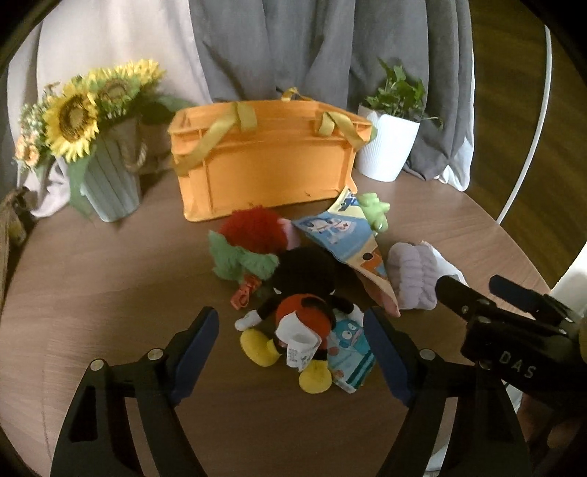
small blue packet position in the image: 350,352
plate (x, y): not found
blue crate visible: NO
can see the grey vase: YES
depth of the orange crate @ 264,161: 287 mm
